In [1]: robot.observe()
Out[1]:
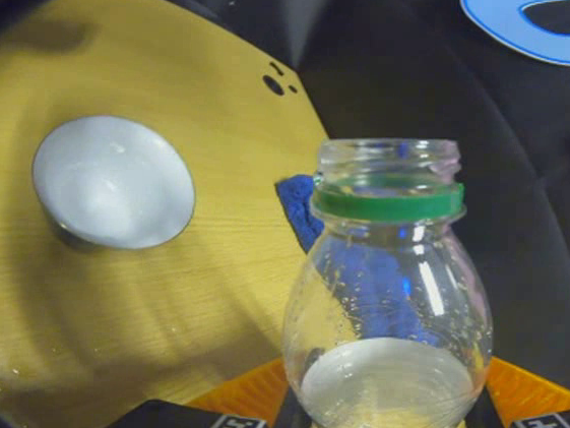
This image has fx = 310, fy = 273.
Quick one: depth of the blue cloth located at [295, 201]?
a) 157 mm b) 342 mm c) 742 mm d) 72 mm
b

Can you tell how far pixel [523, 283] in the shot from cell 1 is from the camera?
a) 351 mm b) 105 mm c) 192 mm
a

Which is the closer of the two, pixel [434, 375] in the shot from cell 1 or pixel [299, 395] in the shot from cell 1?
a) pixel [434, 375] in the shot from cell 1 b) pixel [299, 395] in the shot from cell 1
a

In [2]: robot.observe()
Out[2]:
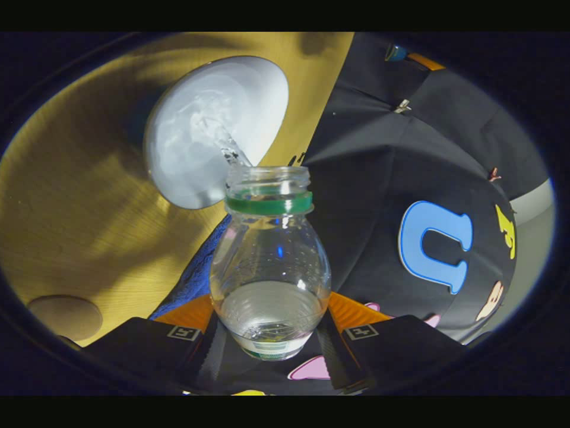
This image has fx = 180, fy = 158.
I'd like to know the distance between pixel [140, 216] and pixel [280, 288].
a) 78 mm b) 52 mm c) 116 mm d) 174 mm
c

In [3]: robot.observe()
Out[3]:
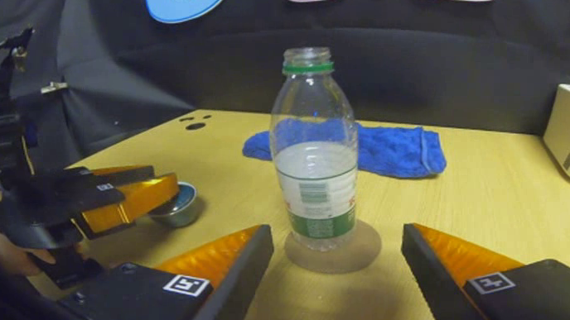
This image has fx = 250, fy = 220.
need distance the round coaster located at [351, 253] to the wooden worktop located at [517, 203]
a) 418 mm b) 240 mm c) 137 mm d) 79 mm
b

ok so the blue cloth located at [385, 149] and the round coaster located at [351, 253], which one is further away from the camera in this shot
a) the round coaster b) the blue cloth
b

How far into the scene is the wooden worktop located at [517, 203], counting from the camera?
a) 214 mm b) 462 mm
a

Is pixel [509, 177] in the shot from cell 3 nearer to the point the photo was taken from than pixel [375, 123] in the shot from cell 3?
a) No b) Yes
b

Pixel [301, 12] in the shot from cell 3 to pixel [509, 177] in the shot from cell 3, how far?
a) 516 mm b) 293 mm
a

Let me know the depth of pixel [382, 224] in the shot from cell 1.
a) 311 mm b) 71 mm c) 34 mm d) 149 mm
b

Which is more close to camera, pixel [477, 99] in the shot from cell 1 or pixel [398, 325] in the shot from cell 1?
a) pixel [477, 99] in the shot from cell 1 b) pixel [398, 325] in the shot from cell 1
b

